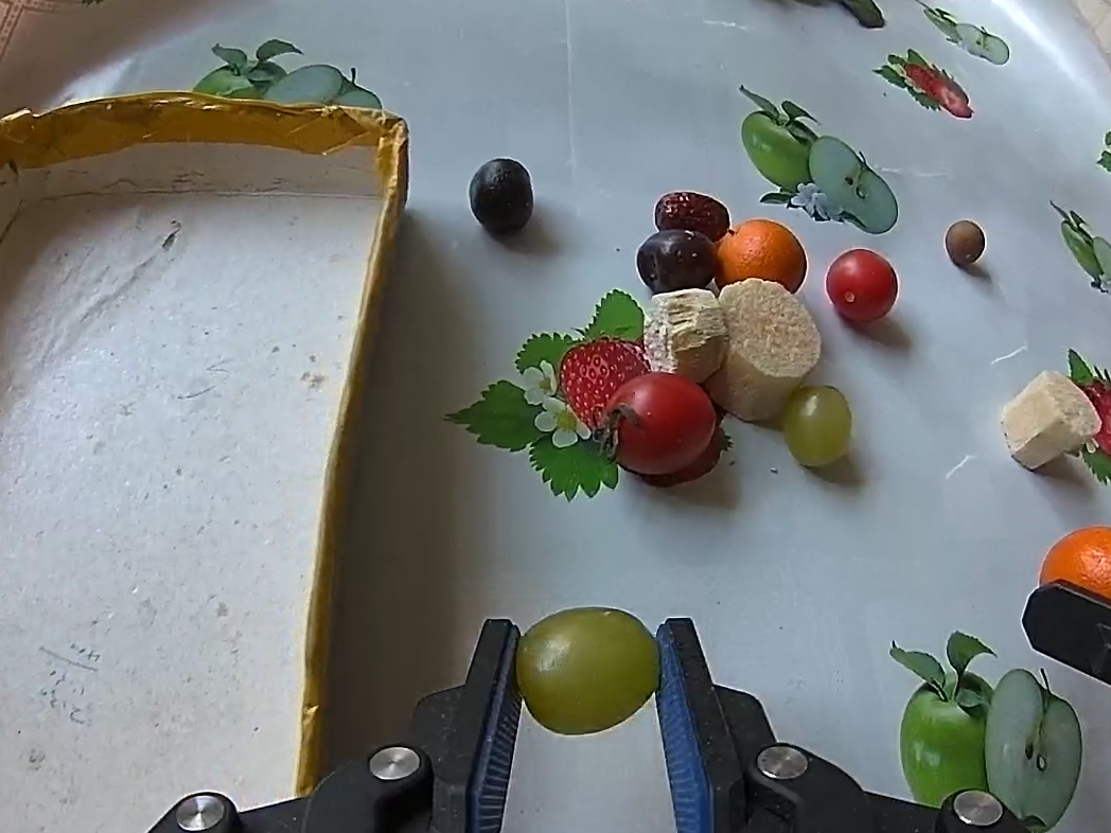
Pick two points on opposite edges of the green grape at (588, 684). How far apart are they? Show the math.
Physical size ~ 2.3 cm
Edge pixels: (578, 607), (596, 734)
Size in pixels = sqrt((596 - 578)**2 + (734 - 607)**2) = 128 px
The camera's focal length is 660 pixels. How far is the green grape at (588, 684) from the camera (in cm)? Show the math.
Depth = focal length * physical size / size in pixels = 660 * 2.3 / 128 = 11.9 cm
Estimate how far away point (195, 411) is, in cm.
17.2
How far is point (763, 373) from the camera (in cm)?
19.4
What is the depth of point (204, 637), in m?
0.146
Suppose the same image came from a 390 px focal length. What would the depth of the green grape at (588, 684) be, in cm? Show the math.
Depth = focal length * physical size / size in pixels = 390 * 2.3 / 128 = 7.0 cm
